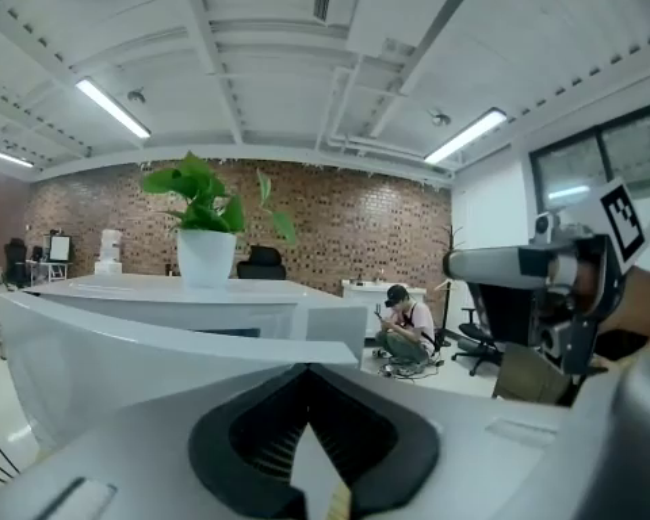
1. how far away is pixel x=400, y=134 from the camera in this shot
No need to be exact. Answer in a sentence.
In camera coordinates, pixel x=400, y=134 has a depth of 2.5 m.
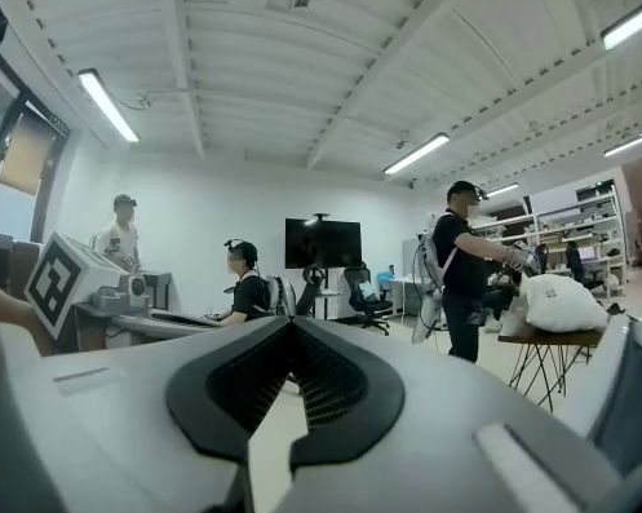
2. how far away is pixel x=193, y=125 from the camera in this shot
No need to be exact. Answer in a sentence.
In camera coordinates, pixel x=193, y=125 has a depth of 1.8 m.
